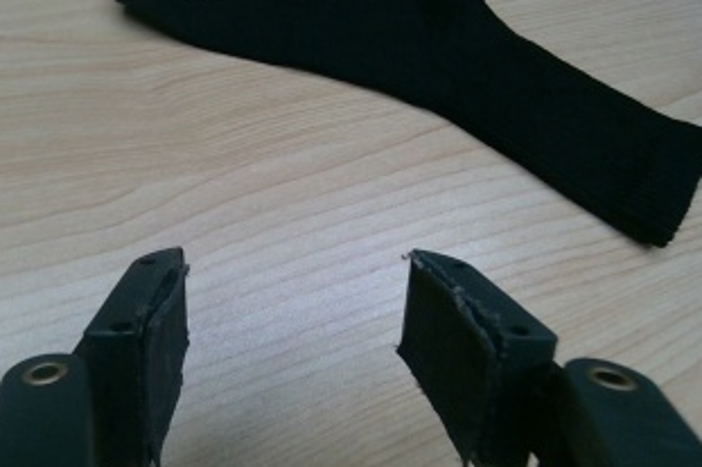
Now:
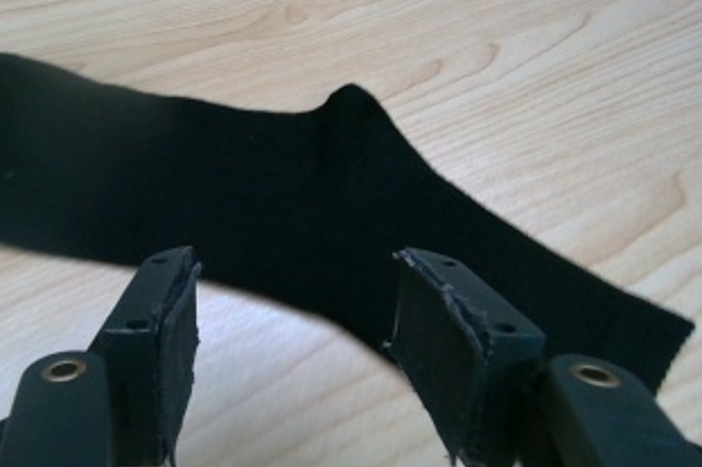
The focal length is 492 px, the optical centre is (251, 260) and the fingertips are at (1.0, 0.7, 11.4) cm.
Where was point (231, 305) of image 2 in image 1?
[363, 97]
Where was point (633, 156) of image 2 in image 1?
[680, 48]
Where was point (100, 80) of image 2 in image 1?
out of view
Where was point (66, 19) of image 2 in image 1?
out of view
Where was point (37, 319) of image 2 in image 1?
[212, 88]
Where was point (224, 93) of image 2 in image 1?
out of view
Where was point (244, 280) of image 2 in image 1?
[372, 84]
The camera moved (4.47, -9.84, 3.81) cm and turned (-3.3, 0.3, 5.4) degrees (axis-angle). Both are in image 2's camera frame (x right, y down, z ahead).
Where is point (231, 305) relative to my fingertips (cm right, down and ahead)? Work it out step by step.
Same point in image 1: (363, 97)
Lens distortion: small
Without the rotation = (363, 97) rotated by (3.3, -0.3, -5.4) degrees = (345, 55)
Shift in y = 55 - 305 = -250 px
Pixels from centre = 55 - 260 = -205 px
Depth = (focal length * move down - pixels from centre * move ahead) / shift = (492 * (-9.84) - (-205) * 3.81) / (-250) = (-4841.28 - (-781.05)) / (-250) = -4060.23 / (-250) = 16.2 cm
Right of the camera = (x - centre x) * depth / focal length = (231 - 251) * 16.2 / 492 = -0.7 cm
Down from the camera = (y - centre y) * depth / focal length = (305 - 260) * 16.2 / 492 = 1.5 cm
Offset = (right, down, depth) - fingertips = (-0.7, 1.5, 16.2) - (1.0, 0.7, 11.4) = (-1.7, 0.8, 4.8) cm
Between the fingers? no
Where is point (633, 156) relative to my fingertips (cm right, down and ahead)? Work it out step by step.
Same point in image 1: (680, 48)
Lens distortion: small
Without the rotation = (680, 48) rotated by (3.3, -0.3, -5.4) degrees = (664, -26)
Shift in y = -26 - 156 = -182 px
Pixels from centre = -26 - 260 = -286 px
Depth = (focal length * move down - pixels from centre * move ahead) / shift = (492 * (-9.84) - (-286) * 3.81) / (-182) = (-4841.28 - (-1089.66)) / (-182) = -3751.62 / (-182) = 20.6 cm
Right of the camera ~ 16.2 cm
Down from the camera ~ -4.4 cm
Offset = (right, down, depth) - fingertips = (16.2, -4.4, 20.6) - (1.0, 0.7, 11.4) = (15.2, -5.1, 9.2) cm
Between the fingers? no
